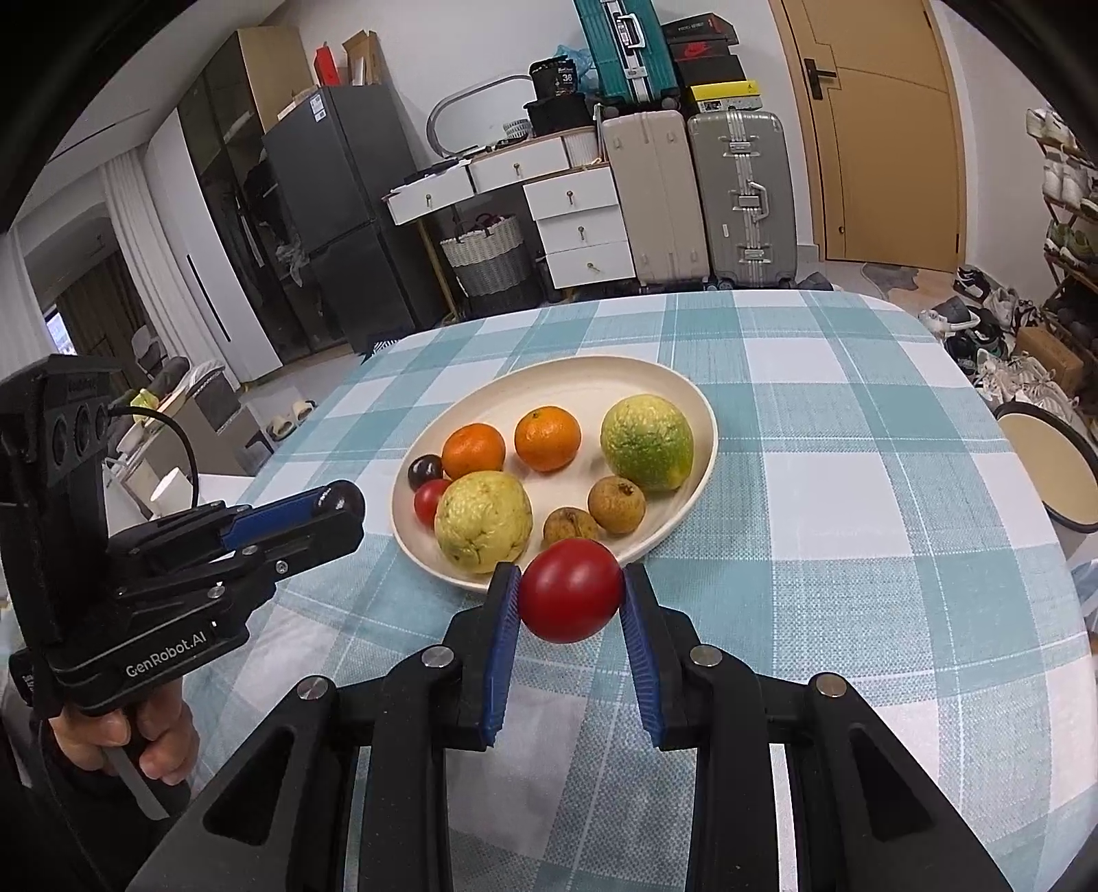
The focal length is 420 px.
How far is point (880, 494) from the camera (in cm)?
19.8
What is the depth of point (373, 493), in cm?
31.8
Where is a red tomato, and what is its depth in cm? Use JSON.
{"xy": [569, 589], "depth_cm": 11.1}
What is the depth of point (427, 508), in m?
0.24
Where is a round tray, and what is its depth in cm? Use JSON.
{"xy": [585, 385], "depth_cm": 33.4}
